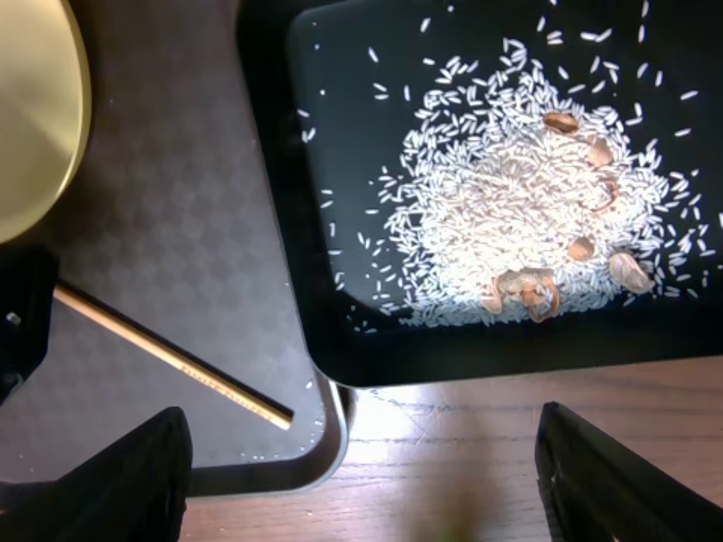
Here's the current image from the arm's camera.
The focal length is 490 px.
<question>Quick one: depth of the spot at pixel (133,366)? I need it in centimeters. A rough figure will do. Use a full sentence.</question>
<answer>The depth of the spot at pixel (133,366) is 30 cm.</answer>
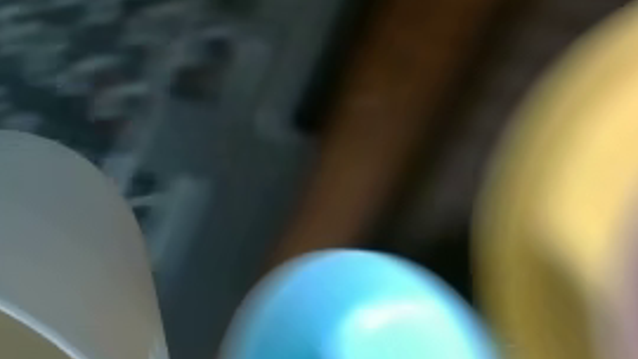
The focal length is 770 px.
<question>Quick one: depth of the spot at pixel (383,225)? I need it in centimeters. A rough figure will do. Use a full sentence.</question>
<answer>The depth of the spot at pixel (383,225) is 35 cm.</answer>
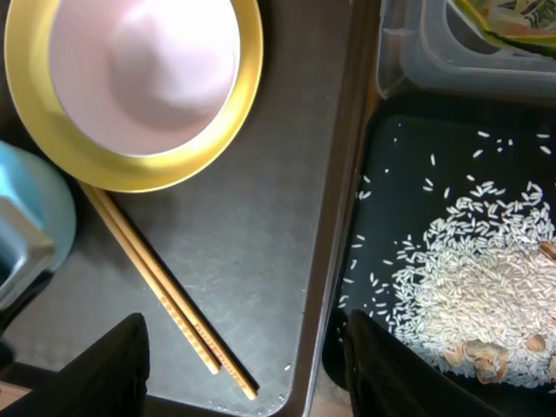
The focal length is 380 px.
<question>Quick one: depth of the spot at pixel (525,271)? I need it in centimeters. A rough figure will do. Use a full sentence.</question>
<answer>The depth of the spot at pixel (525,271) is 26 cm.</answer>
